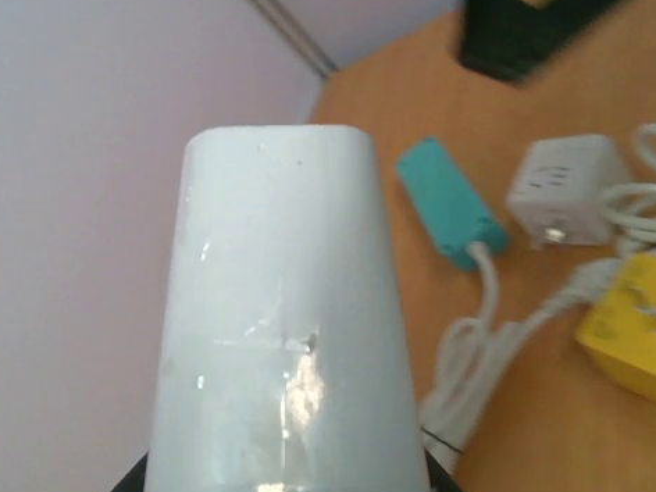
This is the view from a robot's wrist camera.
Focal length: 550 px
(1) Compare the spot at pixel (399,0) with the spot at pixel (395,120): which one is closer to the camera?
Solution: spot at pixel (395,120)
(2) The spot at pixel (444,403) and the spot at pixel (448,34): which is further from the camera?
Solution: spot at pixel (448,34)
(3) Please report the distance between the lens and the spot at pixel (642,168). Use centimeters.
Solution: 40.9
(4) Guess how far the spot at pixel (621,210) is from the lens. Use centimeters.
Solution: 37.9
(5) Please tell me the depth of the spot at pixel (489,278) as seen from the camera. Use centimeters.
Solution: 41.1
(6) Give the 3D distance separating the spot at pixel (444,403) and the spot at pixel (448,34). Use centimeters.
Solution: 51.8
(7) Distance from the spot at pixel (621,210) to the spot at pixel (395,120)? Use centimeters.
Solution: 35.1
